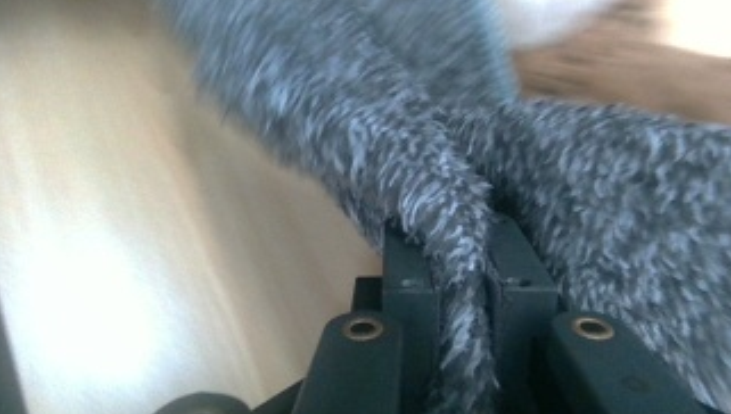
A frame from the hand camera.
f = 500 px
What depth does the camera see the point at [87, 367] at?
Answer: Approximately 21.0cm.
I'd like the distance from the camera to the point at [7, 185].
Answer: Approximately 24.3cm.
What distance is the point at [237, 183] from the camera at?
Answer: Approximately 23.5cm.
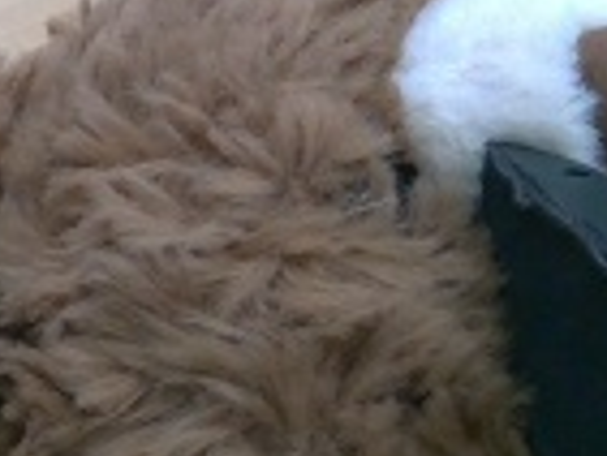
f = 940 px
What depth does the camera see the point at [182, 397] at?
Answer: Approximately 9.3cm.
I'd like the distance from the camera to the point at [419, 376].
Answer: Approximately 9.6cm.
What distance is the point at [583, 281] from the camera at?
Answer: Approximately 8.8cm.
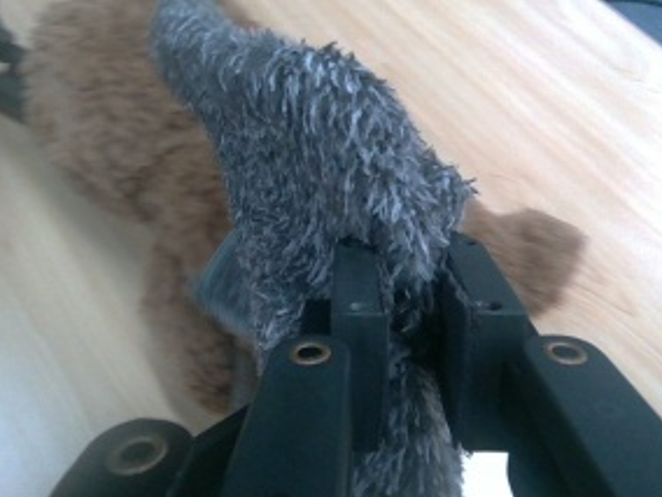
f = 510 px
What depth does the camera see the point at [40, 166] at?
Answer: Approximately 34.9cm.
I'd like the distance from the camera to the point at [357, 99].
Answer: Approximately 10.6cm.
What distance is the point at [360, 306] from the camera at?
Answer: Approximately 7.8cm.
